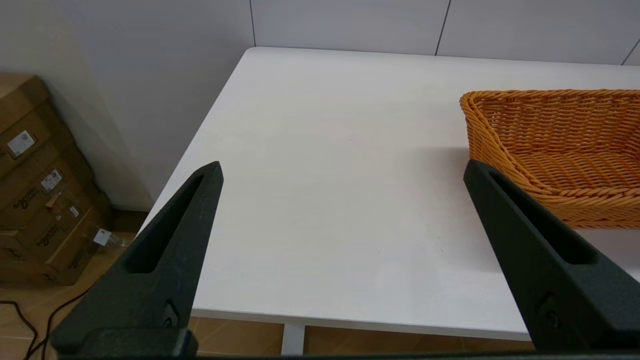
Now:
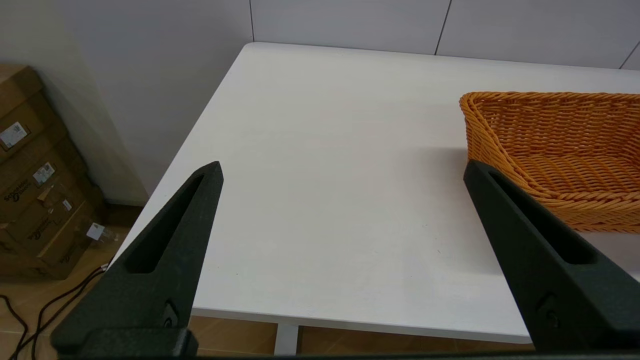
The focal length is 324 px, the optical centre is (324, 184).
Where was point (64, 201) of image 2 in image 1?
[71, 207]
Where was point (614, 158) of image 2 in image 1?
[617, 154]
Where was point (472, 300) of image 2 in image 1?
[475, 298]
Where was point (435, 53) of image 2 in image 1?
[435, 53]
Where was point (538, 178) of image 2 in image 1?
[540, 176]
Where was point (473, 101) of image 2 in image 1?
[473, 100]
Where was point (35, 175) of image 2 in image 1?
[42, 182]
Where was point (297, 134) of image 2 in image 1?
[299, 136]
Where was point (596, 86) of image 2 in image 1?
[598, 83]
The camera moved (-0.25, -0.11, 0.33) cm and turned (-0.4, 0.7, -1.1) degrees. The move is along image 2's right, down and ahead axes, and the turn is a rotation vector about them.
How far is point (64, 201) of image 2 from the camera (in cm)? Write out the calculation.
Same point in image 1: (71, 207)
Lens distortion: small
With the camera's turn undone = (71, 207) rotated by (0.4, -0.7, 1.1) degrees = (64, 200)
Shift in y = 200 - 201 = -1 px, too small to triangulate
Estimated depth: about 96.2 cm
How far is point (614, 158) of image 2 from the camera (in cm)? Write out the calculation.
Same point in image 1: (617, 154)
Lens distortion: small
With the camera's turn undone = (617, 154) rotated by (0.4, -0.7, 1.1) degrees = (611, 158)
Shift in x = 611 - 614 = -3 px, too small to triangulate
Estimated depth: about 44.4 cm
